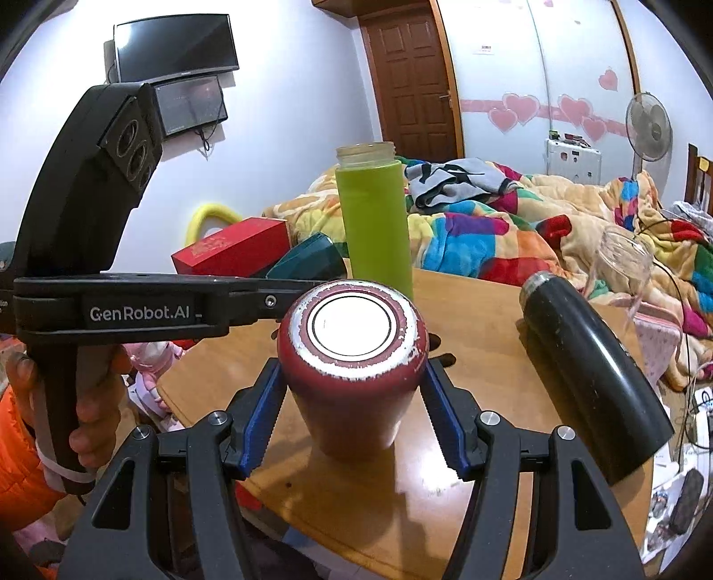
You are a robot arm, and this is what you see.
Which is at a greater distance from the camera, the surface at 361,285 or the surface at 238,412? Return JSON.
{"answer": "surface at 361,285"}
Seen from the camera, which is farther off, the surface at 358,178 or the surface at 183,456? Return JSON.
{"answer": "surface at 358,178"}
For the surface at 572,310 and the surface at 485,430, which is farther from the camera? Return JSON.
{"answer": "surface at 572,310"}
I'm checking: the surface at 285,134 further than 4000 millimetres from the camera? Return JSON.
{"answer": false}
